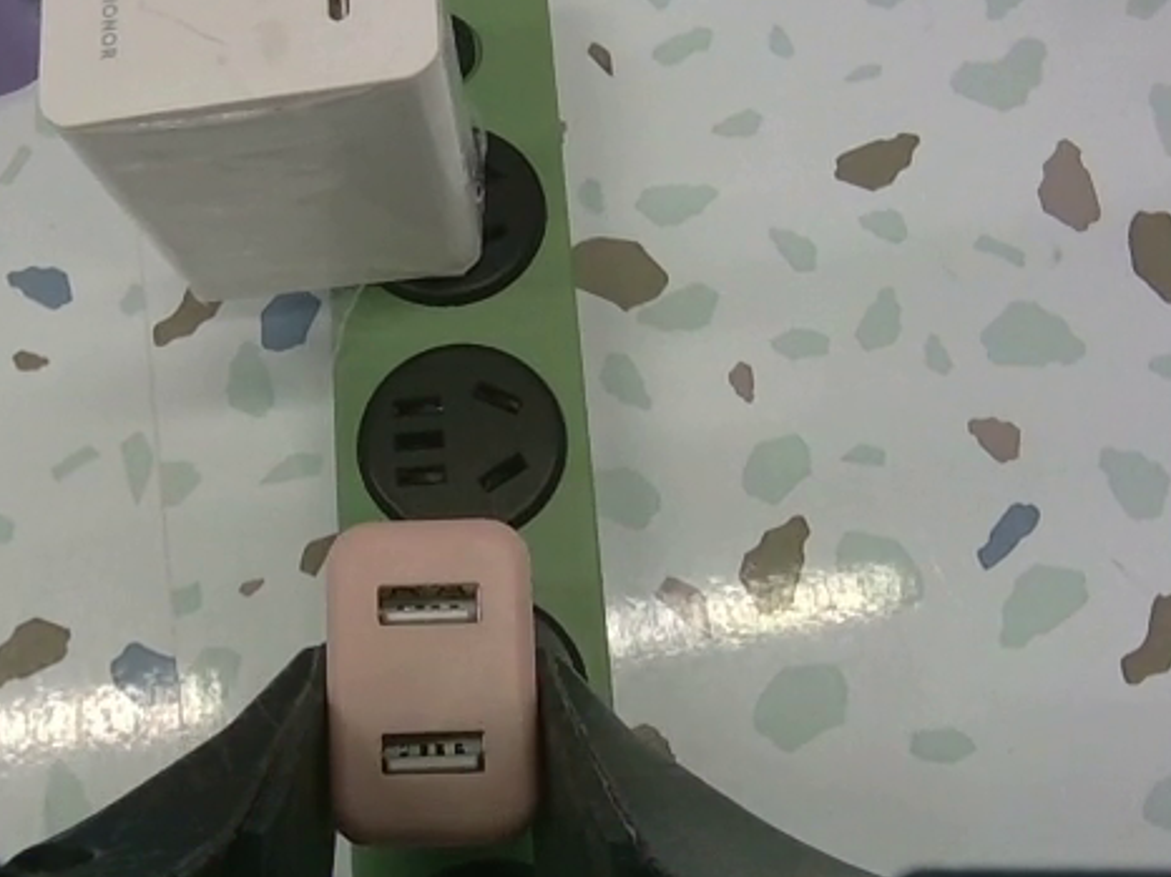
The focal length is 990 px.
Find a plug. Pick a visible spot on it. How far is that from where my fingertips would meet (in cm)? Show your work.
Where the fingertips would meet: pixel (435, 677), depth: about 14.9 cm
Plug: pixel (433, 629), depth: about 12.1 cm
Ahead = object depth - fingertip depth = 12.1 - 14.9 = -2.8 cm
Right of the fingertips: about 0.0 cm
Down from the fingertips: about -0.9 cm
Distance = sqrt(ahead^2 + right^2 + down^2) = sqrt((-2.8)^2 + 0.0^2 + (-0.9)^2) = 2.9 cm
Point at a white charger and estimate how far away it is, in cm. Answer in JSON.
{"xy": [260, 91], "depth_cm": 12.7}
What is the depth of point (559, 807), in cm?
10.6
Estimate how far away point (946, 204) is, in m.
0.209
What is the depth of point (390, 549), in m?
0.123
